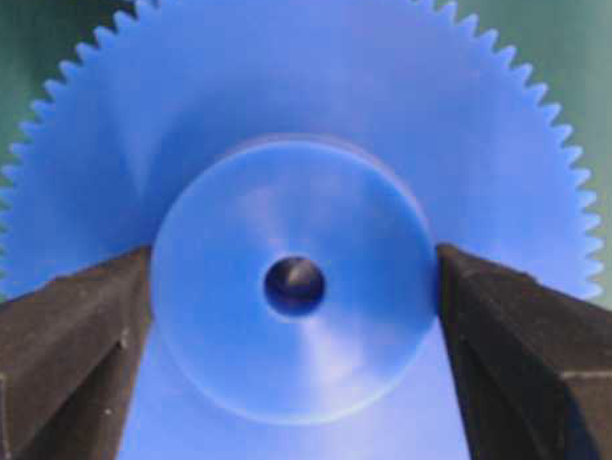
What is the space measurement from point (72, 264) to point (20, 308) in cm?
5.1

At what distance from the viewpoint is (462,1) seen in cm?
23.8

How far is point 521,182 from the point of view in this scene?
167 mm

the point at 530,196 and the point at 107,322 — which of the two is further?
the point at 530,196

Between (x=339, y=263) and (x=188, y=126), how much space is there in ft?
0.131

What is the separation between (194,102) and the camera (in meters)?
0.163

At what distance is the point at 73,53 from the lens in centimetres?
25.0

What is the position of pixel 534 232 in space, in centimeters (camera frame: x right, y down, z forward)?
(4.6, 0.1, 17.0)

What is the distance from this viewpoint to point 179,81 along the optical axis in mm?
162

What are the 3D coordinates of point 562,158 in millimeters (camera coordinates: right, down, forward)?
(51, -14, 166)

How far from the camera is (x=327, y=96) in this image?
16.3cm

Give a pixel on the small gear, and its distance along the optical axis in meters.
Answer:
(293, 280), 0.166 meters

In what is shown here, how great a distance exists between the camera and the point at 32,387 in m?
0.103

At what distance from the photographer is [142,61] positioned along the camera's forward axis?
16.1 cm

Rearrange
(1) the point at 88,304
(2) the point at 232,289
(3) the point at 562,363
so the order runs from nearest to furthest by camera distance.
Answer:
(3) the point at 562,363
(1) the point at 88,304
(2) the point at 232,289

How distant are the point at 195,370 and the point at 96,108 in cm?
5.4

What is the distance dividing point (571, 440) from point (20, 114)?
20.9cm

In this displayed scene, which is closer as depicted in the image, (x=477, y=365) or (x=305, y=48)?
(x=477, y=365)
